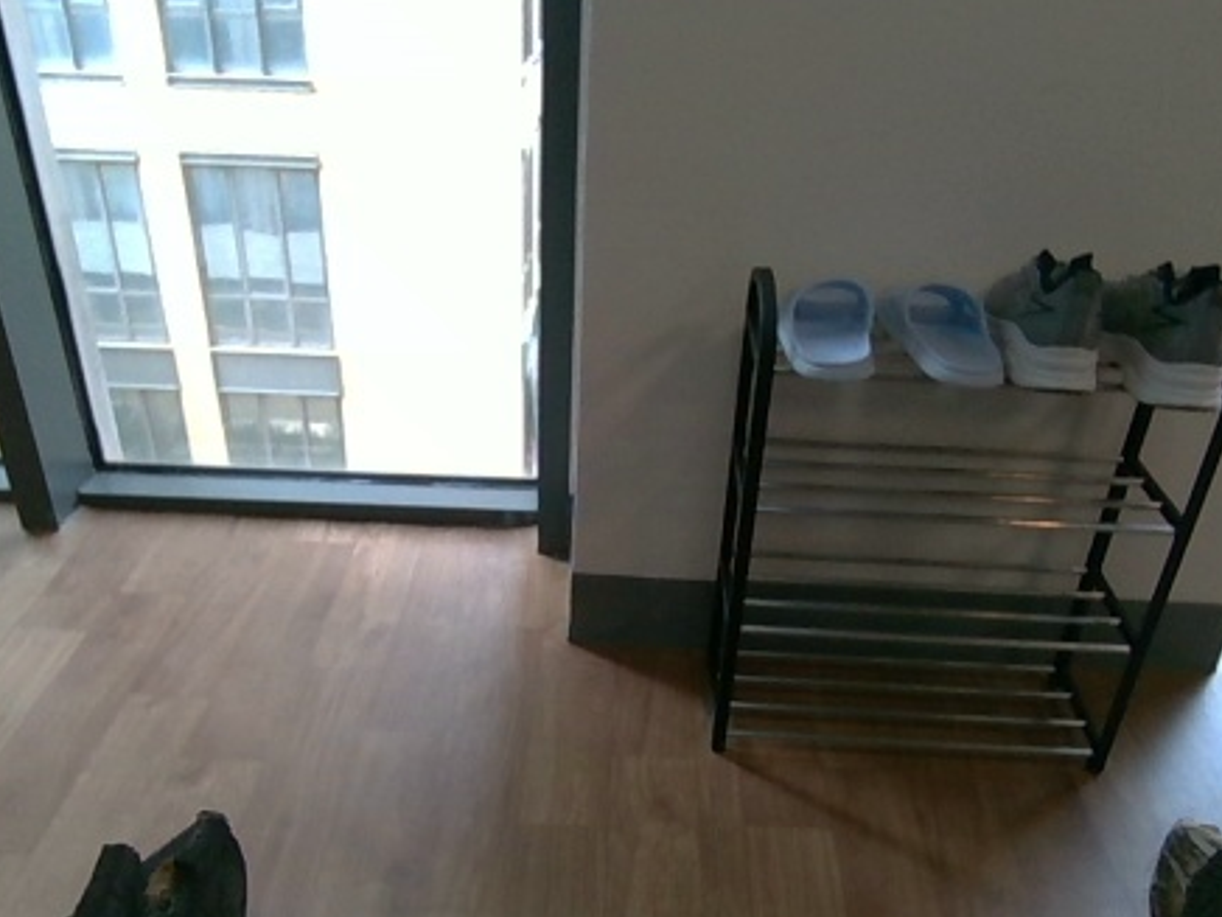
Considering the gripper fingers open to 8.6 cm, is the sneaker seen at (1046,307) narrow enough to fit between them?
Answer:
No.
Is it left or right that the sneaker needs to move in order to be horizontally centred in the image?
Answer:
Left.
What displacement of the sneaker seen at (1046,307), in camera-frame left/right, up/down and forward/back, would make it coincide with the pale blue rubber open-toe slide seen at (934,321)?
Answer:
9.8 cm to the left / 0.1 cm down / 5.4 cm forward.
